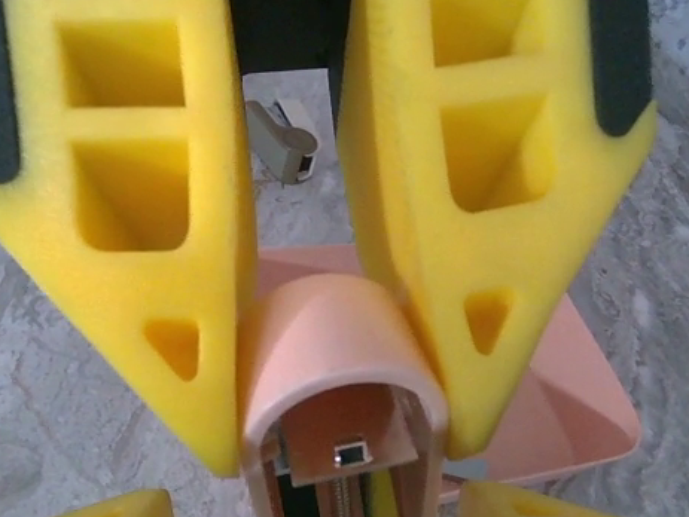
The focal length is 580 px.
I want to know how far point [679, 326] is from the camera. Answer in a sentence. Point [679, 326] is at a depth of 0.393m.
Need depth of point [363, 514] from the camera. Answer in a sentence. From where the picture was taken, point [363, 514] is about 0.078m away.
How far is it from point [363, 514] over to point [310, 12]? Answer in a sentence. Taking depth into account, point [363, 514] and point [310, 12] are 0.081m apart.
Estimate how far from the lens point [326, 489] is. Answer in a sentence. Measured from the camera, point [326, 489] is 0.073m away.
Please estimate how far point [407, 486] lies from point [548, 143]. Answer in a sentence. The Euclidean distance from point [407, 486] to point [548, 143] measures 0.043m.
